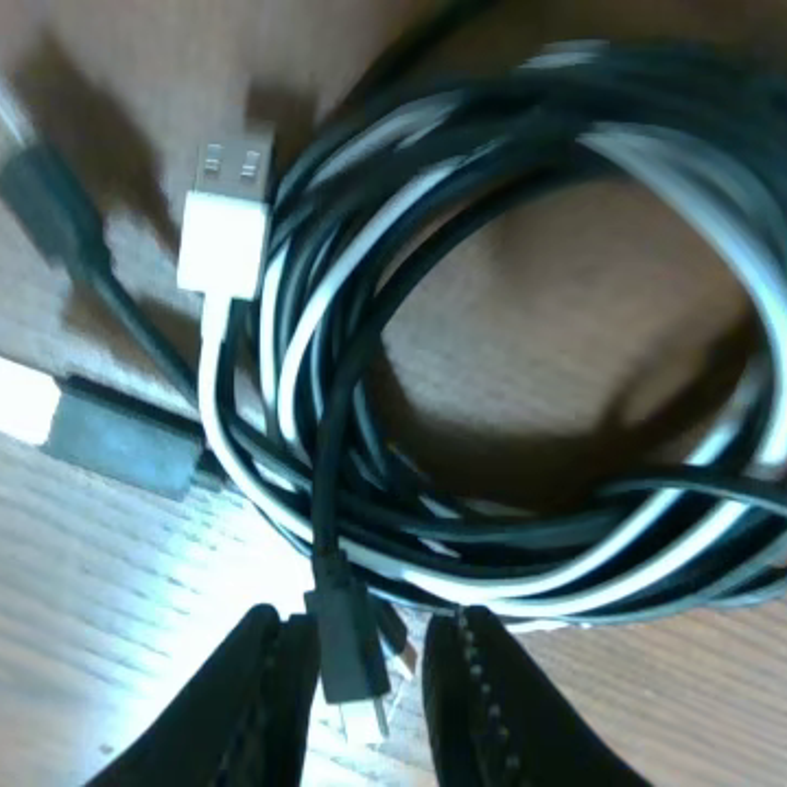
For my lab report, what is the width of the small connector at <226, 200>?
Answer:
13 mm
depth of the small connector at <226, 200>
Answer:
107 mm
Please tell me how long the small connector at <226, 200> is.
Answer:
25 mm
